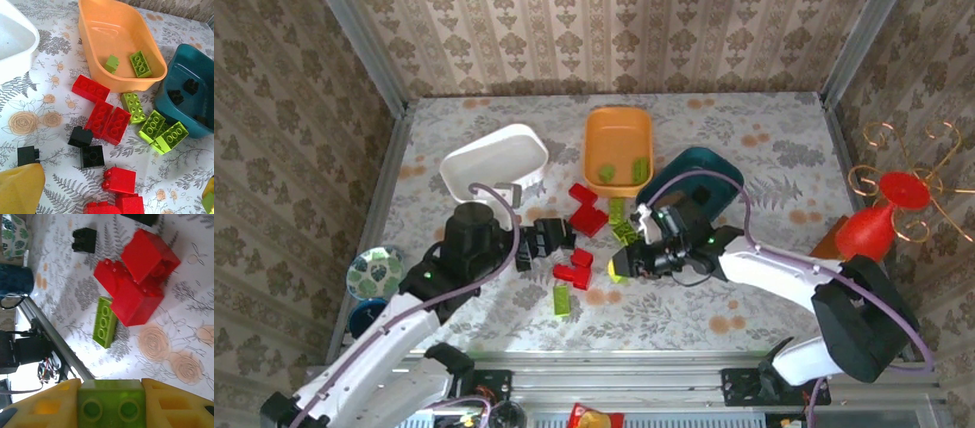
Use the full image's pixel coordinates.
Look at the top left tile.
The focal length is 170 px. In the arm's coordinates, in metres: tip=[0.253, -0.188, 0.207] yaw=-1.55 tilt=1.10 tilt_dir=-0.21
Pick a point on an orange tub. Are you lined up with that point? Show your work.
Orange tub: at (94, 27)
Going straight down, the gripper lands at: (73, 204)
Gap right in the picture: about -0.015 m (as if seen from straight overhead; perspective puts the point's pixel right of the landing spot)
Gap up in the picture: about 0.392 m
Picture right, in the arm's axes = (cos(yaw), sin(yaw)) = (cos(-1.55), sin(-1.55)) = (0.021, -1.000)
Picture up, in the arm's axes = (-sin(yaw), cos(yaw)) = (1.000, 0.021)
Move = gap right * picture right + gap up * picture up = -0.015 * (0.021, -1.000) + 0.392 * (1.000, 0.021) = (0.392, 0.023) m
Target = tip + move = (0.253, -0.188) + (0.392, 0.023) = (0.645, -0.165) m
Distance to move = sqrt(0.392^2 + 0.023^2) = 0.393 m
Lined up (within 0.02 m)? 0.393 >= 0.02, so no
